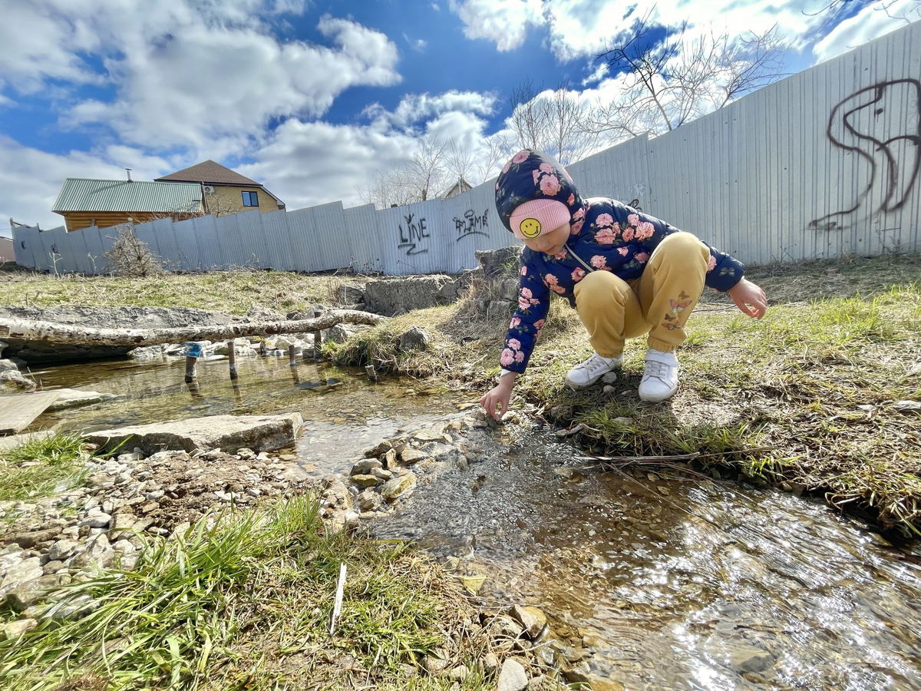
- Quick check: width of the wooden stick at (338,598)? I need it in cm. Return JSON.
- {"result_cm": 1.2}
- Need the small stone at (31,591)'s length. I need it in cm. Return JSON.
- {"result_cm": 12.8}
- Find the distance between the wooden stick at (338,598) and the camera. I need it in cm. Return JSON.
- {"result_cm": 103.4}
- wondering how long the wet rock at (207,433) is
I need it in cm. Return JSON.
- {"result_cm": 90.9}
